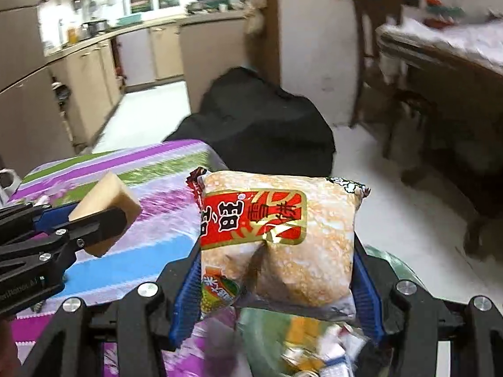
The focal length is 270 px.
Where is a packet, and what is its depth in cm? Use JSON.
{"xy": [276, 237], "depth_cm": 8.8}
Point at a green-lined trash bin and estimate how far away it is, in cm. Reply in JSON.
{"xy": [264, 328], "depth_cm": 29.7}
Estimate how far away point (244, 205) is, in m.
0.096
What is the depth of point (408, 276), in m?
0.337
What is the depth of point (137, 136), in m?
1.851
